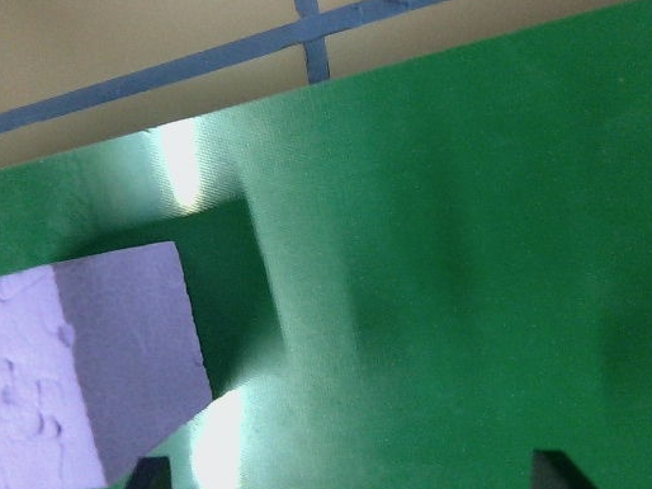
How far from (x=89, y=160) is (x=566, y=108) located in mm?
160

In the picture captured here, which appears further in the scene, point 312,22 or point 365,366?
point 312,22

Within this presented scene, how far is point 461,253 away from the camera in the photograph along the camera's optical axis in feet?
0.60

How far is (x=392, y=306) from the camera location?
0.620 ft

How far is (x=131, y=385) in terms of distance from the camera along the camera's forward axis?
6.68 inches

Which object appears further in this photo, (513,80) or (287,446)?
(287,446)

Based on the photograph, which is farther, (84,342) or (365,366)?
(365,366)

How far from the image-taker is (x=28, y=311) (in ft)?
0.51

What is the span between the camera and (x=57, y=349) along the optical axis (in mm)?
153

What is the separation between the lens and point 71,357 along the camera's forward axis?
0.15 metres

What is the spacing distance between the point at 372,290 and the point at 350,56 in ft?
0.37

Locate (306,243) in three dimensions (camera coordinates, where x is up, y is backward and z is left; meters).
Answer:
(0.000, -0.195, 0.007)

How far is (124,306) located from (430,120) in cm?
10.9

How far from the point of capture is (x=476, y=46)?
174mm

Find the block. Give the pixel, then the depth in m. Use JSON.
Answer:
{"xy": [60, 375], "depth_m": 0.153}

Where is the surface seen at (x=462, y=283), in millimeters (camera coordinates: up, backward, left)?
(-12, -183, -42)

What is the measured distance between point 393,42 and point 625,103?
10.7 centimetres

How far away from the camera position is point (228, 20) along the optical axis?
26.4 centimetres
